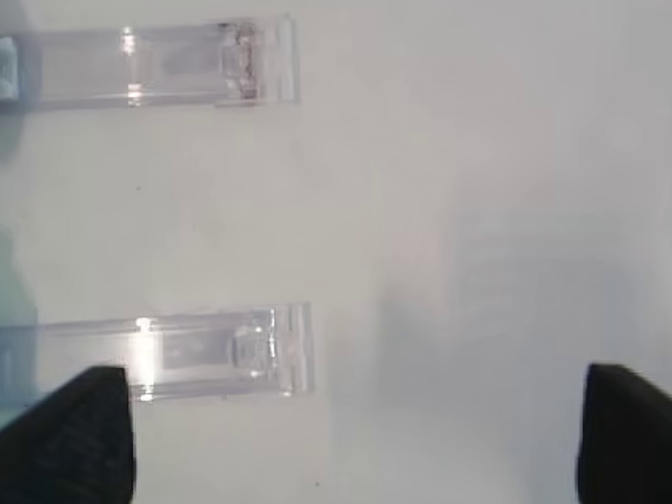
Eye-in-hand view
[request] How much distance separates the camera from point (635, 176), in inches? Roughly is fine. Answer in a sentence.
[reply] Measured from the camera, point (635, 176) is 13 in away.
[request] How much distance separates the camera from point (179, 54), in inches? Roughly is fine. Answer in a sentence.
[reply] Measured from the camera, point (179, 54) is 13 in away.
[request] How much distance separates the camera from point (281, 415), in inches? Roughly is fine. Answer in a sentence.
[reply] Measured from the camera, point (281, 415) is 13 in away.
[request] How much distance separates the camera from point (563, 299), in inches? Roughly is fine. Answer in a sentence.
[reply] Measured from the camera, point (563, 299) is 13 in away.
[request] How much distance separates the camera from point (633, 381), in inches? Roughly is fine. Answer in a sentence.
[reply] Measured from the camera, point (633, 381) is 4 in away.
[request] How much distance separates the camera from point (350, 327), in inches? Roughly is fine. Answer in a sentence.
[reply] Measured from the camera, point (350, 327) is 13 in away.
